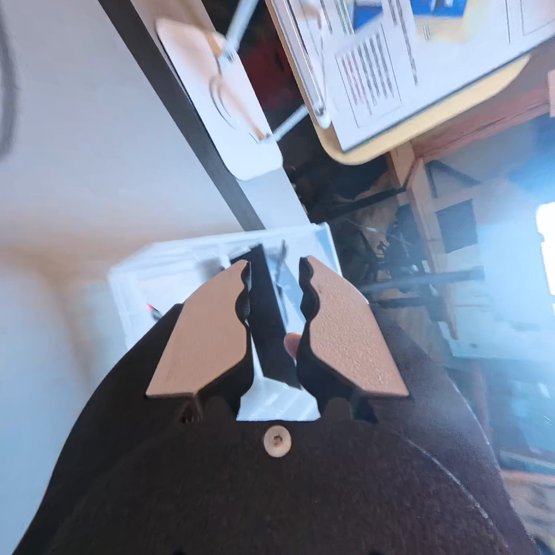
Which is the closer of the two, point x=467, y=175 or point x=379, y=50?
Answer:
point x=379, y=50
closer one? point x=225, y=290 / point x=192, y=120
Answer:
point x=225, y=290
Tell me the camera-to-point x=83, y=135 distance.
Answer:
about 237mm
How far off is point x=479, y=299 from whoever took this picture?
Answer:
about 4321mm
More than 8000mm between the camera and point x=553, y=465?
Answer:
no
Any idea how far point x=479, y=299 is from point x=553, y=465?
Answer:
about 2428mm
